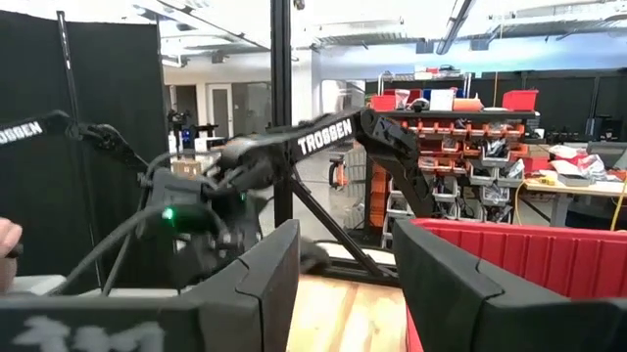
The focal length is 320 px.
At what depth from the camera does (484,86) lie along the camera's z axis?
4.199 m

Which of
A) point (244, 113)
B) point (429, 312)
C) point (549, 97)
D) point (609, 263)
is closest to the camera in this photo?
point (429, 312)

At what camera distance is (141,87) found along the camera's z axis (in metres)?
1.802

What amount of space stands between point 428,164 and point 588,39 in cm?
378.9

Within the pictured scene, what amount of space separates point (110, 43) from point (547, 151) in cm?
287.1

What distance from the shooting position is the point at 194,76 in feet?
17.146

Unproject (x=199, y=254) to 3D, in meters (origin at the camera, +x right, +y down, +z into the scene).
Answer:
(-0.105, 0.070, 0.288)

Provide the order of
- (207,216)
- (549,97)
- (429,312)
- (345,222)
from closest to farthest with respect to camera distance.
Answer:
(429,312) → (207,216) → (345,222) → (549,97)

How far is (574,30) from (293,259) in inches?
217.75

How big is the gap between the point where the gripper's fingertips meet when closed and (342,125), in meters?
0.352

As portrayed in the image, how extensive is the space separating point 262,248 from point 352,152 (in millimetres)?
2766

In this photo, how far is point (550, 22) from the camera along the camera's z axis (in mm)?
3942

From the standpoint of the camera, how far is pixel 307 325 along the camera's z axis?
0.566 metres

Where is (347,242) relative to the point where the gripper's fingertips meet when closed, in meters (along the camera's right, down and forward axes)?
(0.061, 0.125, 0.594)

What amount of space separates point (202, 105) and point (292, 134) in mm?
5344

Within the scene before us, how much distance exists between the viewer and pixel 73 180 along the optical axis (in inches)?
73.59

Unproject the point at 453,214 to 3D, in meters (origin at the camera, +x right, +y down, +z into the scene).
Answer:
(0.928, 0.250, 2.122)

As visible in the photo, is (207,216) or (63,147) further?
(63,147)

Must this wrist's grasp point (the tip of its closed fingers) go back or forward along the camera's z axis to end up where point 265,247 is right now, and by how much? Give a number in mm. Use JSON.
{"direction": "back", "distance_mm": 29}

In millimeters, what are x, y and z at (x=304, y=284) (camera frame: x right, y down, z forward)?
(-24, 236, 699)

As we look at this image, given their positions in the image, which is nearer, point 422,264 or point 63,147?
point 422,264

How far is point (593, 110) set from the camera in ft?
12.008

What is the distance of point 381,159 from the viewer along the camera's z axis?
535 millimetres

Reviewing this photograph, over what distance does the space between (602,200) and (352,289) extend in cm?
245.0

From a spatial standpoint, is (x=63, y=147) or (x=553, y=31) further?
(x=553, y=31)

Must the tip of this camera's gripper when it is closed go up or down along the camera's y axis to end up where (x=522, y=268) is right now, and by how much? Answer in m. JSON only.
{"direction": "down", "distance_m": 0.119}

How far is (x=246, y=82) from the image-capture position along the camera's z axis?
528.3cm
